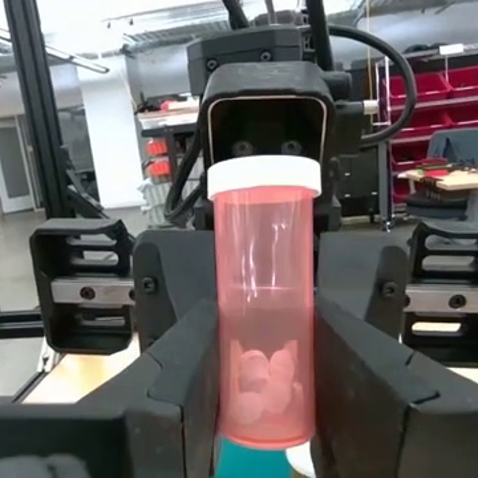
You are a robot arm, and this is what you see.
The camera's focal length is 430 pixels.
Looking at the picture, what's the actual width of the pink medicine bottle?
2.1 centimetres

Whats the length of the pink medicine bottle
6.3 centimetres

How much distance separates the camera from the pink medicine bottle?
9.4 centimetres

